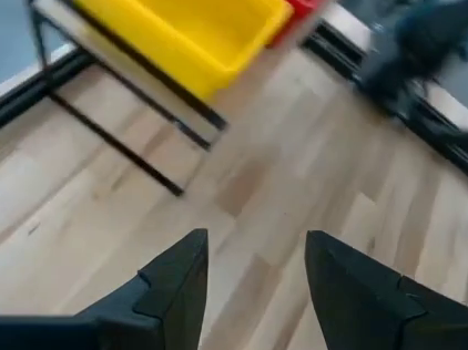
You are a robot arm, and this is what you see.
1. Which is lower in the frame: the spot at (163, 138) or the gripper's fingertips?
the gripper's fingertips
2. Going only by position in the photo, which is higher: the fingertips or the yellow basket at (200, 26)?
the yellow basket at (200, 26)
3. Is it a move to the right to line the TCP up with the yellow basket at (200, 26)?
no
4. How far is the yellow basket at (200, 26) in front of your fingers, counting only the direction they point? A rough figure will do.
roughly 0.30 metres
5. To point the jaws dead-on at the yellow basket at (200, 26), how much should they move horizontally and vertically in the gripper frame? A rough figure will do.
left: 0.04 metres and up: 0.08 metres
